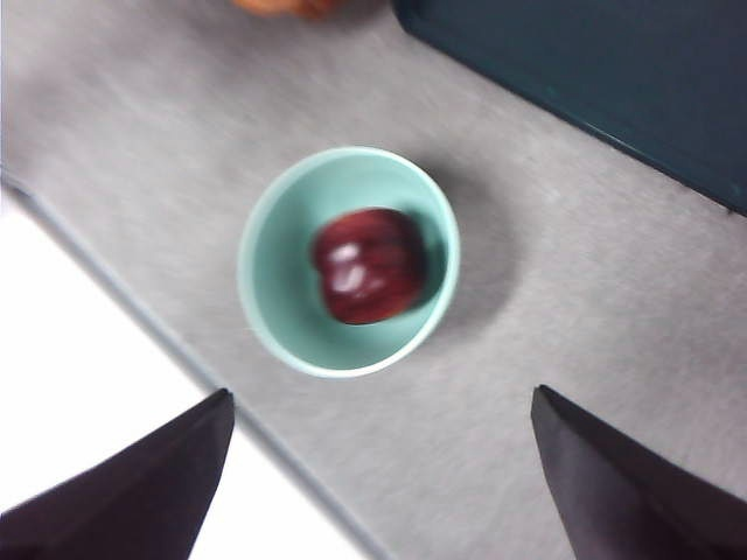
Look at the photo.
**quick one: in the image, would the dark tray at 647,75 go down or up to get to the teal bowl at 335,181?**
down

**Looking across the image horizontally, which side of the gripper fingers is the teal bowl at 335,181 on?**
left

**left or right: which way must the dark tray at 647,75 be moved to line up with the gripper?**
left

**With a forward move of 300 mm, do the fingertips end up beyond where they'd be level with the dark tray at 647,75? True or false?**
true

